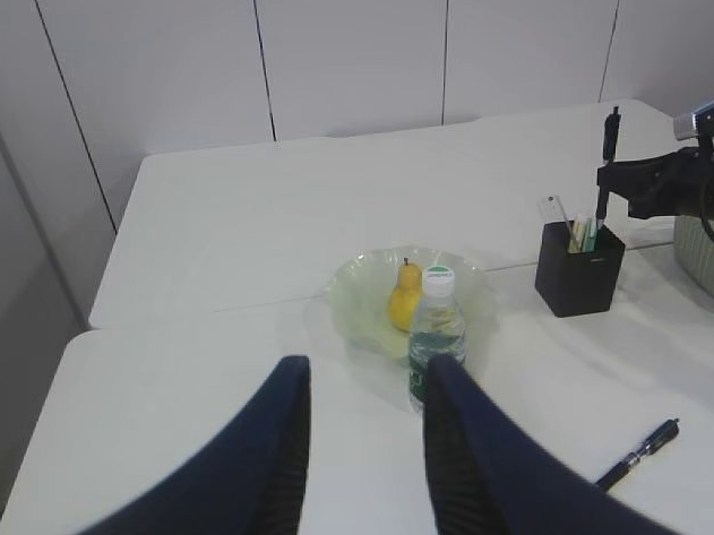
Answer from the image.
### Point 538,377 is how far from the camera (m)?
About 0.656 m

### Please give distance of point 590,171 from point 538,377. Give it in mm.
About 571 mm

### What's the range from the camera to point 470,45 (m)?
About 1.220 m

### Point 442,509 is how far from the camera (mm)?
About 102 mm

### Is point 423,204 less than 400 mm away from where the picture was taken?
No

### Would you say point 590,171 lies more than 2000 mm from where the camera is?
No

